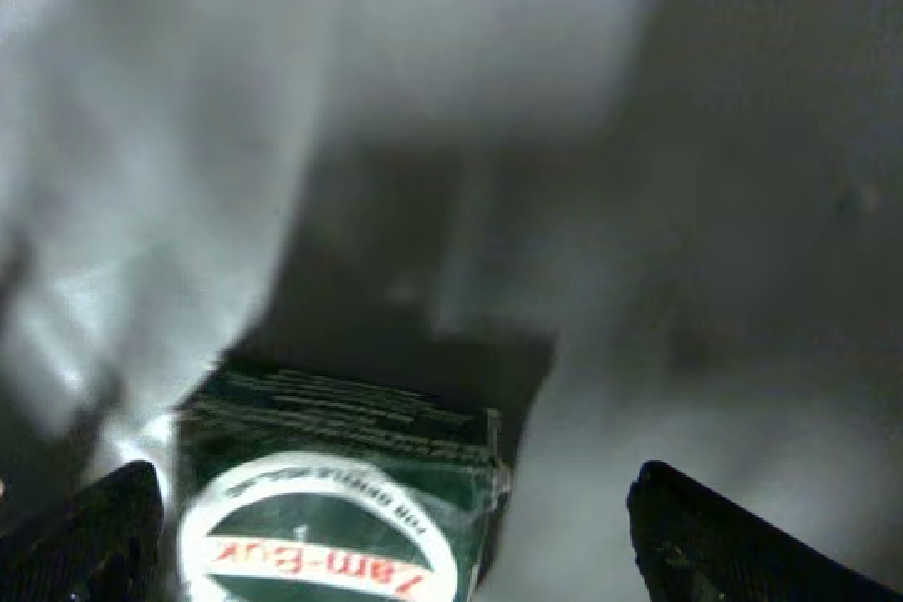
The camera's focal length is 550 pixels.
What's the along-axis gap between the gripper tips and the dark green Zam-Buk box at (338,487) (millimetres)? Approx. 5 mm.
